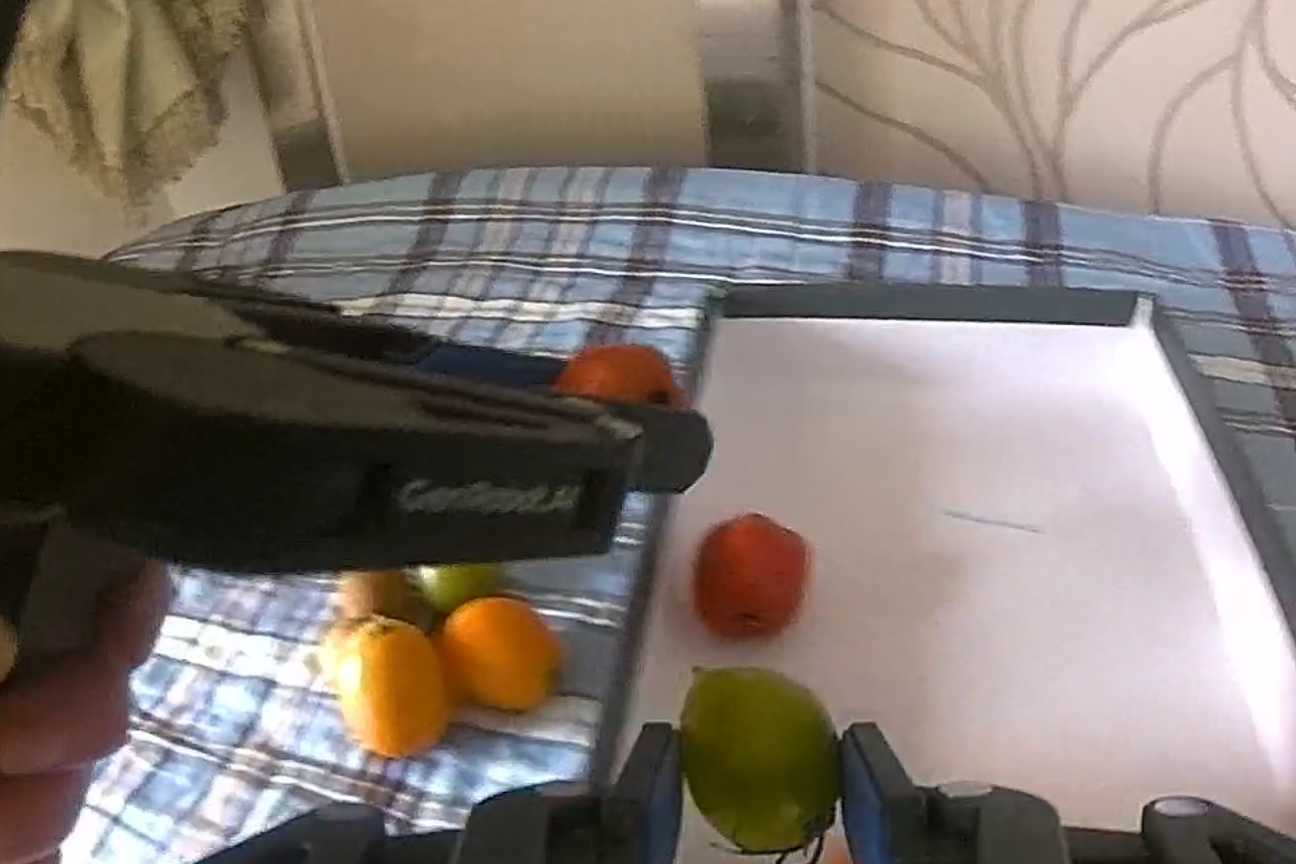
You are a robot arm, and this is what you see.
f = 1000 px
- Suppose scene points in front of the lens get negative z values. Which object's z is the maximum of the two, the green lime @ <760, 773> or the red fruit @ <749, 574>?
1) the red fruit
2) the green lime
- 2) the green lime
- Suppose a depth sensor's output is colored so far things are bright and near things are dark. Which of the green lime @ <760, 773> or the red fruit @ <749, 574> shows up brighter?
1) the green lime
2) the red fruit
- 2) the red fruit
